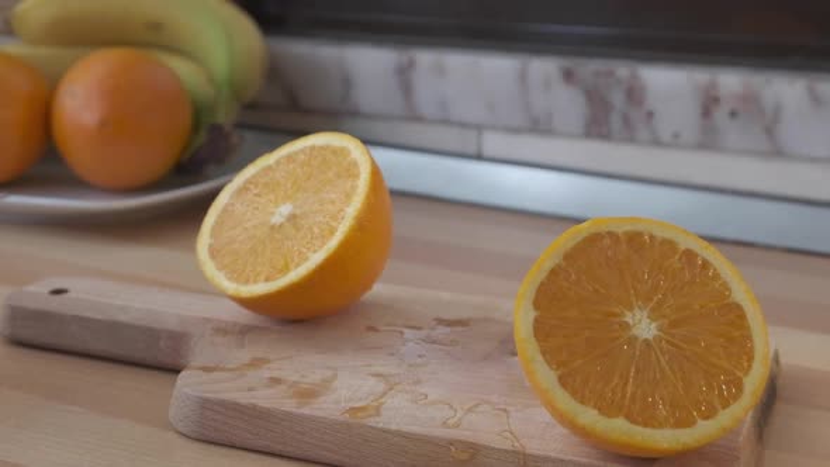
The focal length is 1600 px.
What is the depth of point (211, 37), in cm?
91.0
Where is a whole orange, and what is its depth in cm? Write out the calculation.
Pixel: (121, 118)
Endpoints: (103, 48), (138, 187)
Size in pixels = √((138 - 103)² + (187 - 48)²) = 143 px
True size ≈ 7.4 cm
Depth = focal length · true size / size in pixels = 1600 · 7.4 / 143 = 82.8 cm
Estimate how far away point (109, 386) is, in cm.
65.7
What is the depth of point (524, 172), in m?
0.88
